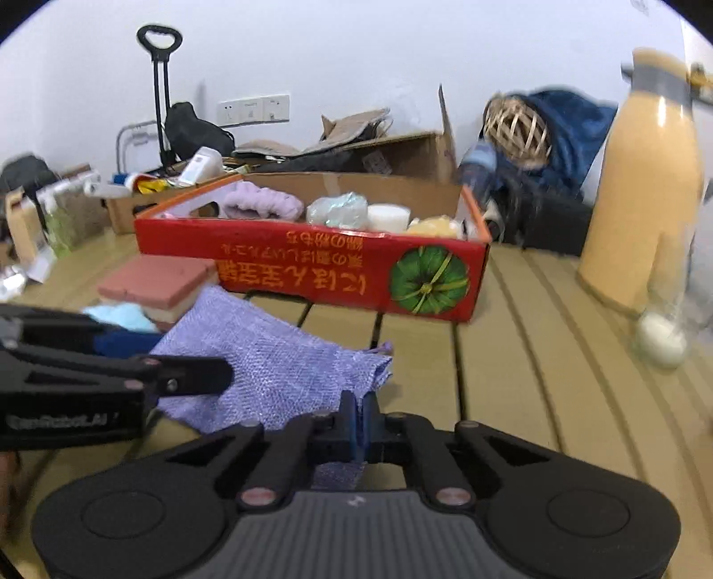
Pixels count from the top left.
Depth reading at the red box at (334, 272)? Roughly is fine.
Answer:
10 in
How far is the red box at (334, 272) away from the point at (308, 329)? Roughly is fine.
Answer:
2 in
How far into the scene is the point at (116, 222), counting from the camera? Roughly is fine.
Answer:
18 in
